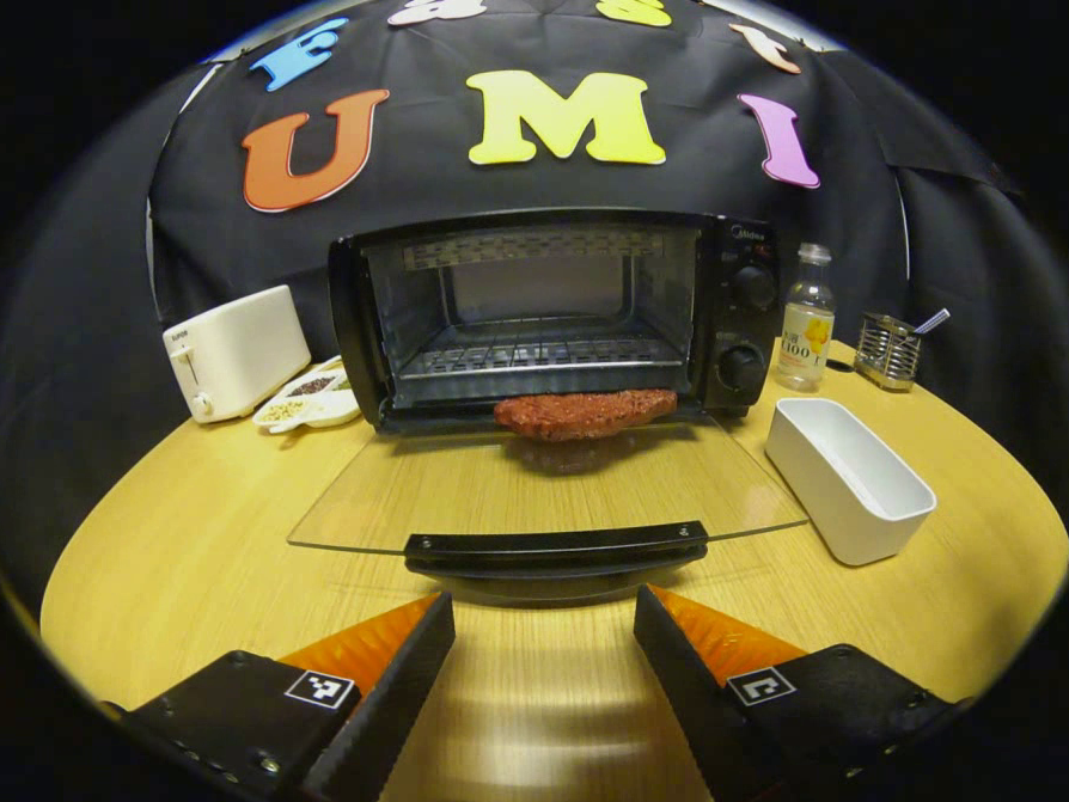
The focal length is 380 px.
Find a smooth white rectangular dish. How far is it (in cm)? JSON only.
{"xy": [872, 482], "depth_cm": 19.0}
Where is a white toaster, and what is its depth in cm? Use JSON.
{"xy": [234, 348], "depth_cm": 33.1}
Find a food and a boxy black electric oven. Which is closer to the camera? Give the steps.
Food: pixel (543, 416), depth ≈ 25.4 cm
Boxy black electric oven: pixel (665, 324), depth ≈ 32.4 cm
Depths: 25.4 < 32.4
Answer: food
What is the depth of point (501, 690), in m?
0.126
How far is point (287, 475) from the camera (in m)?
0.272
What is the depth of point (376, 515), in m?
0.231
